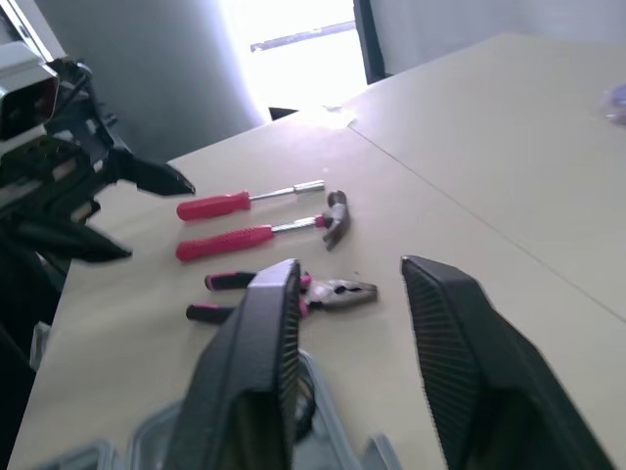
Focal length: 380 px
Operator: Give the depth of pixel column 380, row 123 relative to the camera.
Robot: roughly 54.4cm
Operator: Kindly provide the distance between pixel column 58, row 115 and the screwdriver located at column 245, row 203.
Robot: roughly 21.5cm
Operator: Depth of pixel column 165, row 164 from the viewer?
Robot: roughly 28.7cm
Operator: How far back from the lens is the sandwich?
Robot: I can't find the sandwich in this picture.
